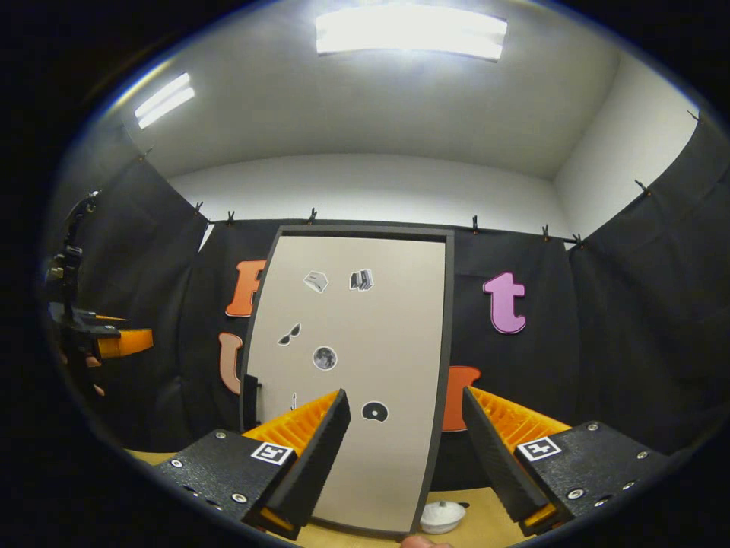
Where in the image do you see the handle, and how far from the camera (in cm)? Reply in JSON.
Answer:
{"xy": [250, 392], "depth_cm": 31.0}

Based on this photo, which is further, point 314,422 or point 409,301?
point 409,301

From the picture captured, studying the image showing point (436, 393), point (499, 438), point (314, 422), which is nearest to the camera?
point (499, 438)

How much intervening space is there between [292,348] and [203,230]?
71.4 centimetres

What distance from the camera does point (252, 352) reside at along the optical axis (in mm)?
352

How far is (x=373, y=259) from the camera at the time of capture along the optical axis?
394 millimetres

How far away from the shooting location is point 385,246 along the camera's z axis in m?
0.40

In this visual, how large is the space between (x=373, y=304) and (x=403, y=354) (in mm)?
94

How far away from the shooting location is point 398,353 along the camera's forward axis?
0.32 metres

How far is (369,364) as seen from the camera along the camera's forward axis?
1.050 feet

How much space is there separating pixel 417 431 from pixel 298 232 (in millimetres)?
426

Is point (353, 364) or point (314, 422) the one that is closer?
point (314, 422)

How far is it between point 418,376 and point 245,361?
0.908 ft

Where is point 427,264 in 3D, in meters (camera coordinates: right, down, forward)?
(0.099, -0.017, 0.375)

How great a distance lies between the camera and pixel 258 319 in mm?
377

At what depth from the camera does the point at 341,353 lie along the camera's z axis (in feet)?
1.09

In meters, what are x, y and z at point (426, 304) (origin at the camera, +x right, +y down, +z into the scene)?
(0.089, 0.050, 0.346)

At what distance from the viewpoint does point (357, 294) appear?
14.55 inches

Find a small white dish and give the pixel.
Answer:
[442, 516]

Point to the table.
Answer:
(476,517)

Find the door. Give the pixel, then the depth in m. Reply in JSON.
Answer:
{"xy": [362, 365], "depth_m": 0.320}
